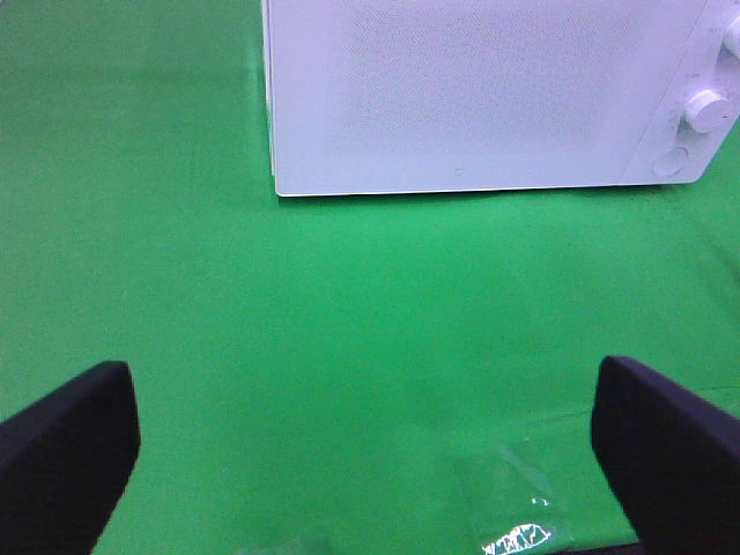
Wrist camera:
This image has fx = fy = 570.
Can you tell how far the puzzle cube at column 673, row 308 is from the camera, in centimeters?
I can't find the puzzle cube in this picture.

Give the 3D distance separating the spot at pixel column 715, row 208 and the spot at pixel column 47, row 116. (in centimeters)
That's roughly 69.0 centimeters.

